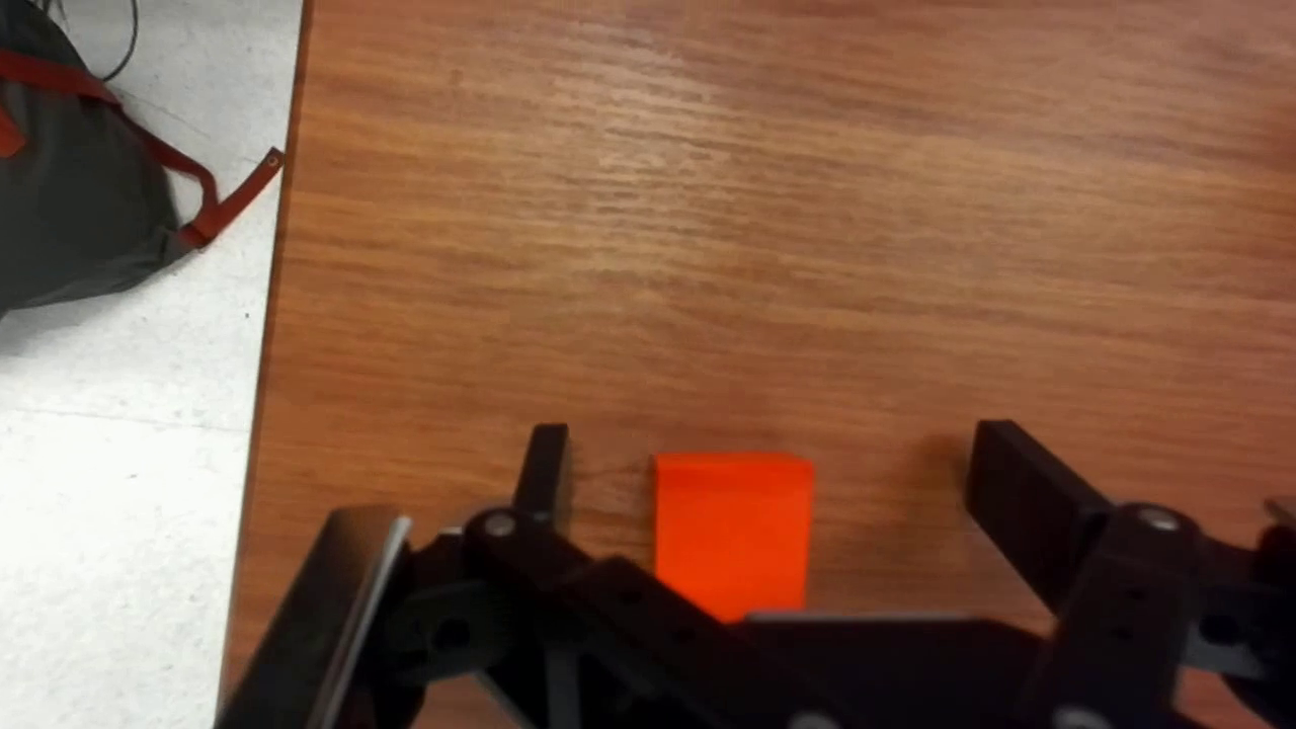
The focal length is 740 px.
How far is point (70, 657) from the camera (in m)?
0.89
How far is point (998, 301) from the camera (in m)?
0.18
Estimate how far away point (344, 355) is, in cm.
17.3
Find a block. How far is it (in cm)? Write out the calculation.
Location: (734, 538)
Endpoints: (653, 536), (810, 536)
Size in pixels = 810 - 653 = 157 px
Real size ≈ 3.3 cm
Depth = focal length × real size / size in pixels = 740 × 3.3 / 157 = 15.6 cm
